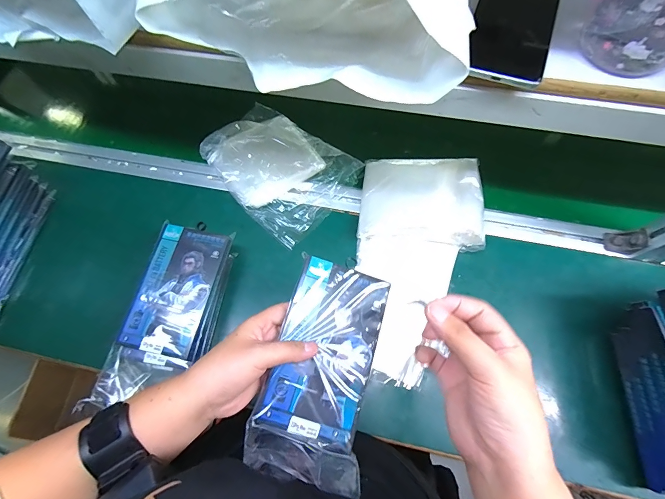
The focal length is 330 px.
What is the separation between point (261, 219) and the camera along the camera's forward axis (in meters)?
0.512

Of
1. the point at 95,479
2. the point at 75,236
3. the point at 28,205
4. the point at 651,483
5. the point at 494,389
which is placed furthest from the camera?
the point at 75,236

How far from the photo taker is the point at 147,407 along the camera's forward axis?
263 millimetres

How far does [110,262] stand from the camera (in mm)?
620

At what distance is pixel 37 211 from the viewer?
522mm

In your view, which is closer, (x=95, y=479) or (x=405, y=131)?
(x=95, y=479)

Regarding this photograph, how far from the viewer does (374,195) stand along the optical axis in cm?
48.7

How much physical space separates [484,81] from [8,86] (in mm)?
1568

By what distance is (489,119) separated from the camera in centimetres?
34.9

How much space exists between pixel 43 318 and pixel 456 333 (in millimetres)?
658

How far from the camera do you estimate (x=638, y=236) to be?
46.5cm

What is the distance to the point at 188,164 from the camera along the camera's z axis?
568 mm

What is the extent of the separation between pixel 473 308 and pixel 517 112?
0.214 m

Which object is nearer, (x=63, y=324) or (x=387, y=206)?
(x=387, y=206)

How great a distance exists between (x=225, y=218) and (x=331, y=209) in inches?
6.73

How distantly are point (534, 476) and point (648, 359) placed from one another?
0.280 metres

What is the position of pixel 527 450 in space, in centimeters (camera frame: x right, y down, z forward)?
(12.0, 12.4, 20.4)

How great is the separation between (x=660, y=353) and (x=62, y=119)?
6.351 ft

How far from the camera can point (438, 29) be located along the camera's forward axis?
224 millimetres

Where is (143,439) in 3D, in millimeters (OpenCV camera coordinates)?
(-147, 147, 257)

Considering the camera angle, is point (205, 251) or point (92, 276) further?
point (92, 276)

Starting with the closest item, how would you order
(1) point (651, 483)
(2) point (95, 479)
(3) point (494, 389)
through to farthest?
1. (3) point (494, 389)
2. (2) point (95, 479)
3. (1) point (651, 483)

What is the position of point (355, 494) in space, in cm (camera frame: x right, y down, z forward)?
(1.8, 19.3, 26.0)
